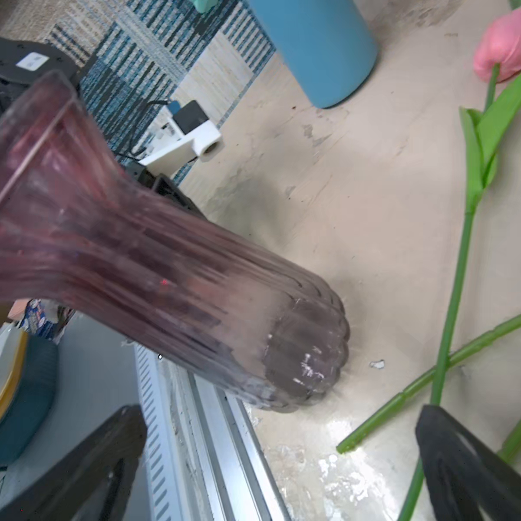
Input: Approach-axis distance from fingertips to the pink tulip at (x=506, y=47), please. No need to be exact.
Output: about 19 cm
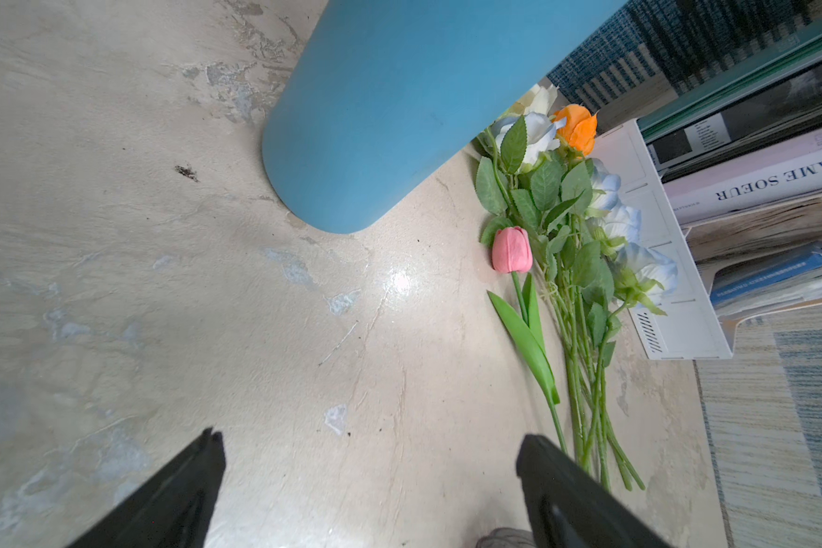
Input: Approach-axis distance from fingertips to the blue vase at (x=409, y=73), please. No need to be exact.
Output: about 7 cm
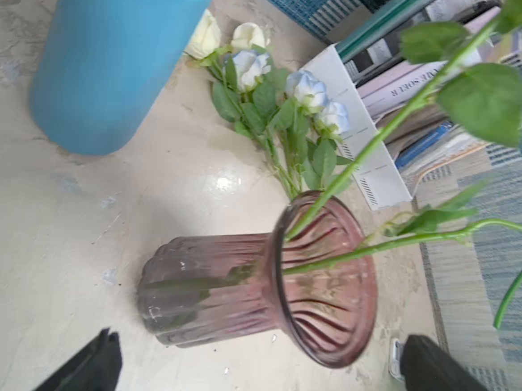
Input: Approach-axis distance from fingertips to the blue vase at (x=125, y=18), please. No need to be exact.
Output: about 13 cm
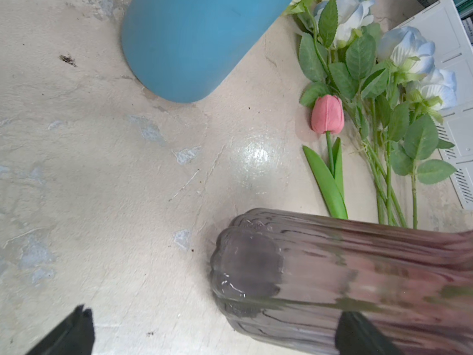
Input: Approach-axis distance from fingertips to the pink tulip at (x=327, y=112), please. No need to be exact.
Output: about 25 cm
